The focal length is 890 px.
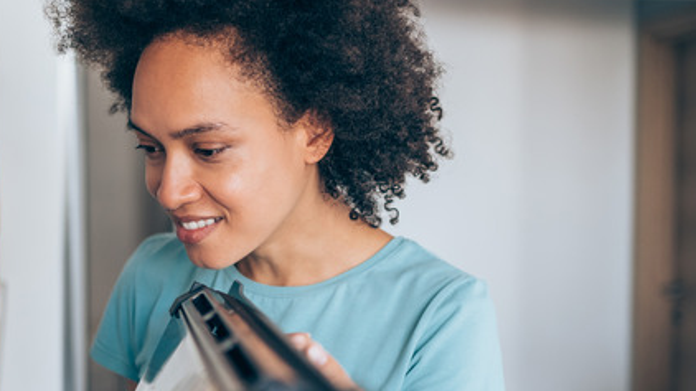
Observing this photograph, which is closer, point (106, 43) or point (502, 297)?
point (106, 43)

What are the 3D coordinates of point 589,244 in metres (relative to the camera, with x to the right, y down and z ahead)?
(1.09, 0.23, 4.11)

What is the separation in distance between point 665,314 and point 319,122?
3.28 m

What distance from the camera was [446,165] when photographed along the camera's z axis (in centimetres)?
390

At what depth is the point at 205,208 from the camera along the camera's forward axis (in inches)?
41.8

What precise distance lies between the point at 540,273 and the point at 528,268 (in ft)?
0.19

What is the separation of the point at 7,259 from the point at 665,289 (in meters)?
3.12

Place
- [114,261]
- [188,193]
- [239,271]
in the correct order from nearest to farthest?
[188,193], [239,271], [114,261]

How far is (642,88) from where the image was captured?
4.09m

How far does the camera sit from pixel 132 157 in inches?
149

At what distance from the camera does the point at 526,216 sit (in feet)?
13.3

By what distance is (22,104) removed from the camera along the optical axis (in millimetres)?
1857

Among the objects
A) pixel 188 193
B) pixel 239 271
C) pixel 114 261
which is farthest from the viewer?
pixel 114 261

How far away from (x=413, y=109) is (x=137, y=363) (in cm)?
57

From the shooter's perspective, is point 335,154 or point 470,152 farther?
point 470,152

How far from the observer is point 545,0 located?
4049 millimetres

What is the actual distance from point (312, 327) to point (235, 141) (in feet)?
0.97

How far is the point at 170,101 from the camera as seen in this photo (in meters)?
1.03

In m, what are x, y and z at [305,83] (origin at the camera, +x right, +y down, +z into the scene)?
(-0.06, -0.15, 1.19)

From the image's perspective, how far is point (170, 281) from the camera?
1337 mm

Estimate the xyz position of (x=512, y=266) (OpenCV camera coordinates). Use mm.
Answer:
(734, 320, 4050)

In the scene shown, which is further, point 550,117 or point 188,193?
point 550,117

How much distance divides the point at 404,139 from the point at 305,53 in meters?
0.27
